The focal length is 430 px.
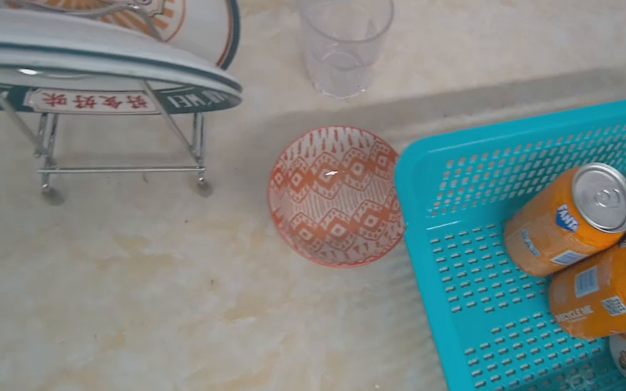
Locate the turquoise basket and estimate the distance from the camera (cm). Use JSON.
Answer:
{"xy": [540, 121], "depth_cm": 31.9}

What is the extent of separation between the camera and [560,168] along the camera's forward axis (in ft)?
1.21

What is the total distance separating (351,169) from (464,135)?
11.4 centimetres

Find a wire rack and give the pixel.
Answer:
(123, 171)

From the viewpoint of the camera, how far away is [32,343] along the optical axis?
0.36 metres

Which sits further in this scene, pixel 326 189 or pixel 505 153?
pixel 326 189

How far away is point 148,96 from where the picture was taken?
1.226ft

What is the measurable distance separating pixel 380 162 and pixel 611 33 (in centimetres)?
37.9

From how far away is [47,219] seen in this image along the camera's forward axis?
39.2 centimetres

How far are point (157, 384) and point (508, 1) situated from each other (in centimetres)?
52.4

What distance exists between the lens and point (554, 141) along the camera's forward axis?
330 mm

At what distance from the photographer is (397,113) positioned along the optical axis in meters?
0.43

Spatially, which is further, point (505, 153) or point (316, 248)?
point (316, 248)

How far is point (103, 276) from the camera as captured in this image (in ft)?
1.24

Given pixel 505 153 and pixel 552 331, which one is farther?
pixel 552 331

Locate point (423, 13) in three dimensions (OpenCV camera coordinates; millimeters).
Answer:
(132, -197, 481)

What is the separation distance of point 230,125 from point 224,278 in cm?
13.5

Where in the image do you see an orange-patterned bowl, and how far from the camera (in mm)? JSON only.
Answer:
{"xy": [336, 198], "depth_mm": 391}

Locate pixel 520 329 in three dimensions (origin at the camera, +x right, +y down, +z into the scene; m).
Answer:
(0.189, 0.114, 0.354)

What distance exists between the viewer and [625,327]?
0.909 feet
